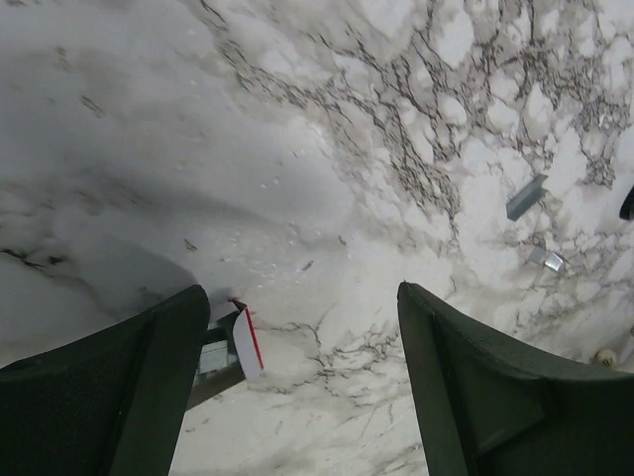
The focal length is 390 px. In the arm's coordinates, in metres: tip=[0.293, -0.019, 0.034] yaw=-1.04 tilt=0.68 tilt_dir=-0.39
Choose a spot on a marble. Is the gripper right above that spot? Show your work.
Marble: pixel (315, 154)
Where the gripper would land: (274, 265)
Error right in the image ≈ 0.020 m
Error up in the image ≈ 0.045 m
Image right, in the arm's axes = (cos(yaw), sin(yaw)) = (cos(-1.04), sin(-1.04)) = (0.506, -0.862)
Image up, in the arm's axes = (-sin(yaw), cos(yaw)) = (0.862, 0.506)
Move = error right * image right + error up * image up = 0.020 * (0.506, -0.862) + 0.045 * (0.862, 0.506) = (0.049, 0.006) m
Goal = tip + move = (0.293, -0.019) + (0.049, 0.006) = (0.342, -0.013) m
Distance to move = sqrt(0.049^2 + 0.006^2) = 0.049 m
Lined up (within 0.02 m)? 0.049 >= 0.02, so no
